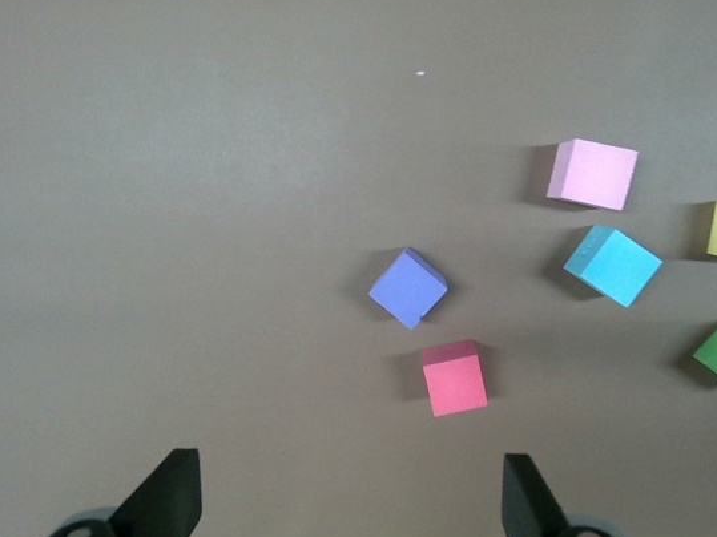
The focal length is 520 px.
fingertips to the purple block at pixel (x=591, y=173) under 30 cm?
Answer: Nope.
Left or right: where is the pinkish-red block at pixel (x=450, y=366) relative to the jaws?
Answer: Right.
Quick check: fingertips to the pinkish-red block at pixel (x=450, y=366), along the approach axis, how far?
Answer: 38.3 cm.
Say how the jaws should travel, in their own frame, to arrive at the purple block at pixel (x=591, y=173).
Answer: 21.5 cm to the right, 14.2 cm up and 36.0 cm forward.
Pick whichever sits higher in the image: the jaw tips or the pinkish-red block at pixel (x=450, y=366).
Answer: The pinkish-red block at pixel (x=450, y=366).
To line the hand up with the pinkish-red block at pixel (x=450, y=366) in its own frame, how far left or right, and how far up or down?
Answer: 8.0 cm to the right and 5.8 cm down.
